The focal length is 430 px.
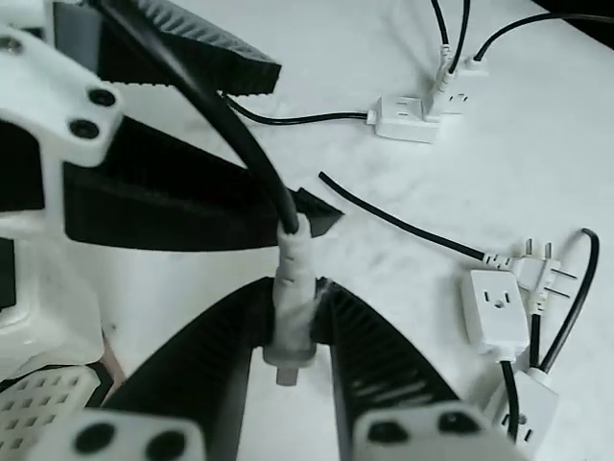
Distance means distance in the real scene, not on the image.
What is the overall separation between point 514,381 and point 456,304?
0.057 m

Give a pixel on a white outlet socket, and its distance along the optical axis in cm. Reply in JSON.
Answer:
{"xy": [494, 308], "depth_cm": 25.4}

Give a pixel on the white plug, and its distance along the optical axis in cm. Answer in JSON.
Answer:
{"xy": [292, 254], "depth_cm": 11.4}

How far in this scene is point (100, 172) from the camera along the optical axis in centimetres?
9.5

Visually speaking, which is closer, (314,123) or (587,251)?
(587,251)

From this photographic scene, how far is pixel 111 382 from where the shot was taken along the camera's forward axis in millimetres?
233

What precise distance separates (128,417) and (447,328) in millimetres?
230

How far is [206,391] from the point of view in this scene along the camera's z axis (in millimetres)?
86

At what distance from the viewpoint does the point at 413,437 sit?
7.2cm

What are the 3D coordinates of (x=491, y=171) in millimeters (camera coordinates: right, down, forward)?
(146, -41, 336)

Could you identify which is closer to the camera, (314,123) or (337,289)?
(337,289)

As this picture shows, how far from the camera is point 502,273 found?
0.269 m

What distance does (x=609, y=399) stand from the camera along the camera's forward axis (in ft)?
0.820

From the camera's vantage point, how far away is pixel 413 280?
0.285 m

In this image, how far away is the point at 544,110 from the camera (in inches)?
14.72

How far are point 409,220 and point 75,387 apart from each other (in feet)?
0.743

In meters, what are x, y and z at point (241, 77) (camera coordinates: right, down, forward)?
(-0.021, -0.050, 0.149)

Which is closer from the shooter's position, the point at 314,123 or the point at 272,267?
the point at 272,267

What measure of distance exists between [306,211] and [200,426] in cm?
6.3

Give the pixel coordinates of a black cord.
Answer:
[228,123]

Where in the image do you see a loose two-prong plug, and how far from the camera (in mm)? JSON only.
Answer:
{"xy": [540, 260], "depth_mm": 269}
